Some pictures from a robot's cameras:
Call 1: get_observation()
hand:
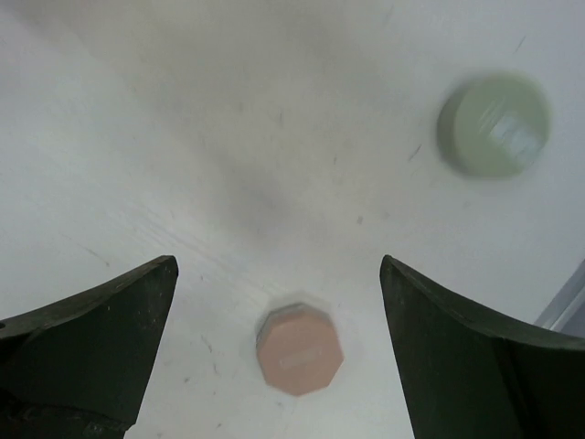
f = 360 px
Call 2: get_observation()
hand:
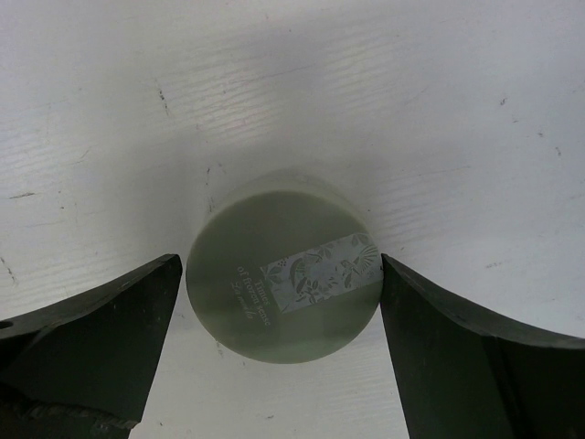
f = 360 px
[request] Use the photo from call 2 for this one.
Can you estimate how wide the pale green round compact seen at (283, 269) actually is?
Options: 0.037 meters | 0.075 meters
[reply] 0.075 meters
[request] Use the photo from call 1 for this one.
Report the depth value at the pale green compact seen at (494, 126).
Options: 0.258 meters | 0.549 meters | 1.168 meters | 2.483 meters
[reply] 0.258 meters
